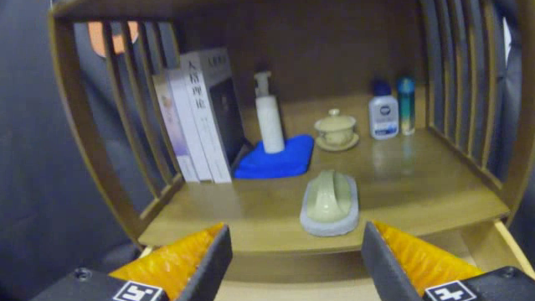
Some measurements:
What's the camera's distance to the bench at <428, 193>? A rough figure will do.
35 cm

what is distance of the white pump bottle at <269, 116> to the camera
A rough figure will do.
55 cm

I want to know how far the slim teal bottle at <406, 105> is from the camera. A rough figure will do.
55 cm

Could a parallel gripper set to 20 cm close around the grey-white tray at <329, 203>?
Yes

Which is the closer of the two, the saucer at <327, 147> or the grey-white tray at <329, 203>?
The grey-white tray

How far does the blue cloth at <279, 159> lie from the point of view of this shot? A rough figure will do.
51 cm

